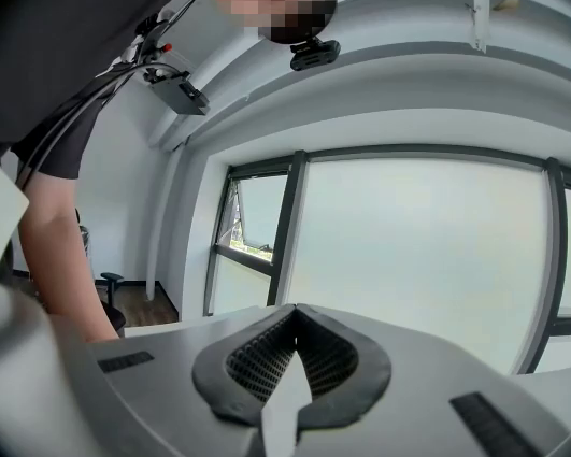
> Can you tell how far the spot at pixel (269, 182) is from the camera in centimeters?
139.5 cm
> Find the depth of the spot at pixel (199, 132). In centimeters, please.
143.7 cm
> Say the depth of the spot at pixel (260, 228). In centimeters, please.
147.3 cm
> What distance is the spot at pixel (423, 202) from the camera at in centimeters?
67.8 cm
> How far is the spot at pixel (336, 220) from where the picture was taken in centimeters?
96.4 cm
